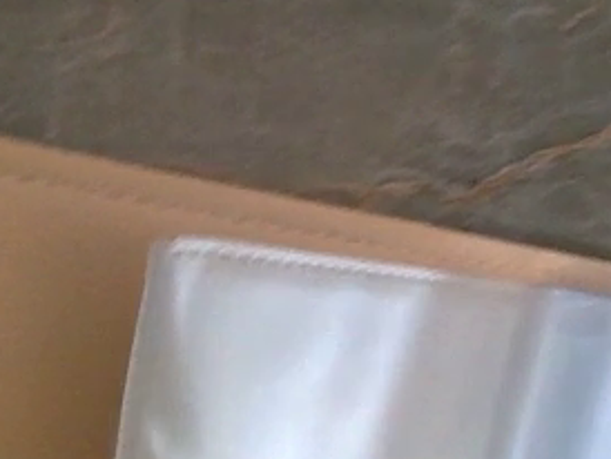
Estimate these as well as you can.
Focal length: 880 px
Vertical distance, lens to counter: 0.09 m
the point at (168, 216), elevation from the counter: 0.00 m
